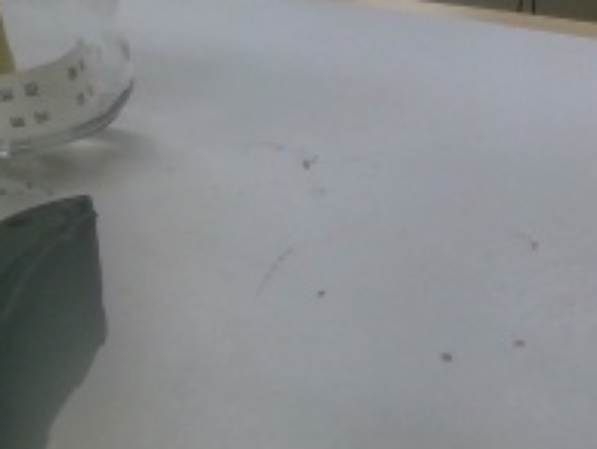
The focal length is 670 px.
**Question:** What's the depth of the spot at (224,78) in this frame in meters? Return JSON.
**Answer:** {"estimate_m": 0.382}

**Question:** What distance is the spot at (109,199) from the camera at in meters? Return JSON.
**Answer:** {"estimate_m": 0.275}

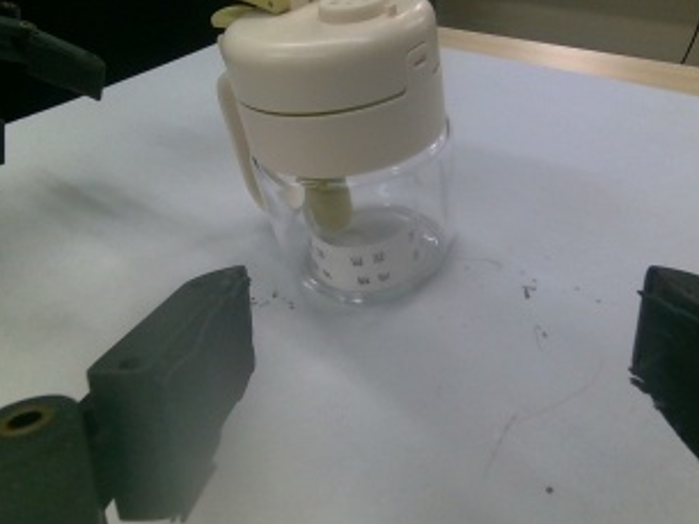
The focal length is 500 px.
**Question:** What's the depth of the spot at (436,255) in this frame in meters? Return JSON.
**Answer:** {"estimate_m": 0.218}

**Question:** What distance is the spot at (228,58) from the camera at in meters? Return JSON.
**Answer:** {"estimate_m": 0.173}

